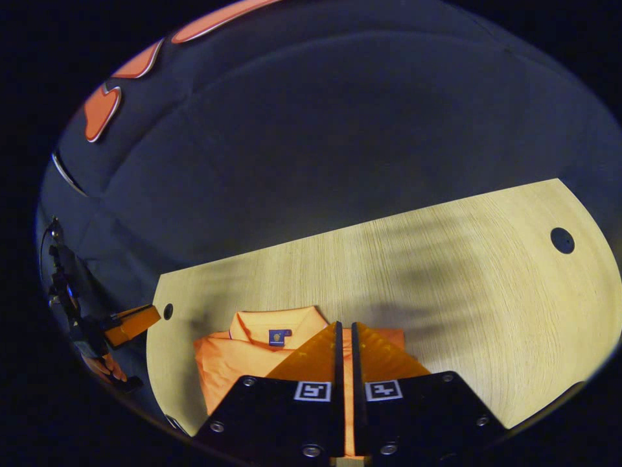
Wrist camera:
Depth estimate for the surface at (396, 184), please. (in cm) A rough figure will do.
I'd say 25 centimetres.
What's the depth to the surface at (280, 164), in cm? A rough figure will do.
About 22 centimetres from the camera.
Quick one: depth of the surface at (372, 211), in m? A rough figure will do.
I'd say 0.30 metres.
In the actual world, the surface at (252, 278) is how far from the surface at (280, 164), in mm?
Just about 234 millimetres.
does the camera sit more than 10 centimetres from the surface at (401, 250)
yes
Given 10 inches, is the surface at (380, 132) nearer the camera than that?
yes
